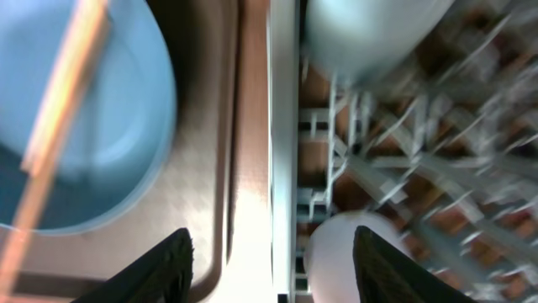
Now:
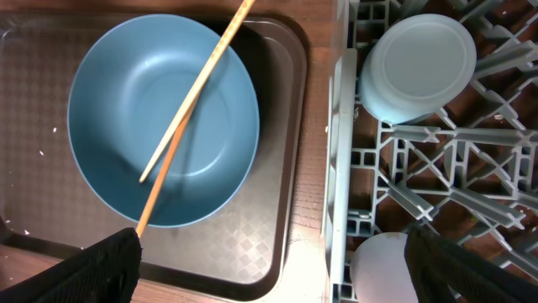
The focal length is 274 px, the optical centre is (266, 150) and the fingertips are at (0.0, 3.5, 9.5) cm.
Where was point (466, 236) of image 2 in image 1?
[431, 211]
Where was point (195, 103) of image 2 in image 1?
[93, 62]
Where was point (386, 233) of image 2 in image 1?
[344, 213]
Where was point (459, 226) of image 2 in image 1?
[423, 198]
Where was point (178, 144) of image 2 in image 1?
[77, 117]
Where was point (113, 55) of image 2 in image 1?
out of view
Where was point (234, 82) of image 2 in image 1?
[141, 32]
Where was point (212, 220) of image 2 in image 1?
[133, 212]
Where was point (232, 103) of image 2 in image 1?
[141, 59]
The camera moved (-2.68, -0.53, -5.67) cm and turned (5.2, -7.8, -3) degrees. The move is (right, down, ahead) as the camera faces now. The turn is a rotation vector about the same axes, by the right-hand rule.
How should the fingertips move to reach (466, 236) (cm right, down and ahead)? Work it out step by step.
Match in image 1: (431, 211)
Lens distortion: small
Without the rotation = (431, 211) rotated by (-5.2, 7.8, 3) degrees = (488, 256)
Disparity in x = 488 - 466 = 22 px
Pixels from centre = 488 - 266 = 222 px
Depth = (focal length · move right - pixels from centre · move ahead) / disparity = (274 · (-2.68) - 222 · (-5.67)) / 22 = (-734.32 - (-1258.74)) / 22 = 524.42 / 22 = 23.8 cm
Right of the camera ≈ 17.6 cm
Down from the camera ≈ 7.7 cm
From the fingertips = (right, down, depth) - fingertips = (17.6, 7.7, 23.8) - (0.0, 3.5, 9.5) = (17.6, 4.2, 14.3) cm
Would closing now pinch that exact spot? no
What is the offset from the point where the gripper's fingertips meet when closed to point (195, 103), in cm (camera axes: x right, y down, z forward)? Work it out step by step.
Match in image 1: (93, 62)
Lens distortion: small
Without the rotation = (93, 62) rotated by (-5.2, 7.8, 3) degrees = (148, 87)
Disparity in x = 148 - 195 = -47 px
Pixels from centre = 148 - 266 = -118 px
Depth = (focal length · move right - pixels from centre · move ahead) / disparity = (274 · (-2.68) - (-118) · (-5.67)) / (-47) = (-734.32 - 669.06) / (-47) = -1403.38 / (-47) = 29.9 cm
Right of the camera = (x - centre x) · depth / focal length = (195 - 266) · 29.9 / 274 = -7.7 cm
Down from the camera = (y - centre y) · depth / focal length = (103 - 150) · 29.9 / 274 = -5.1 cm
From the fingertips = (right, down, depth) - fingertips = (-7.7, -5.1, 29.9) - (0.0, 3.5, 9.5) = (-7.7, -8.6, 20.4) cm
Would closing now pinch that exact spot? no
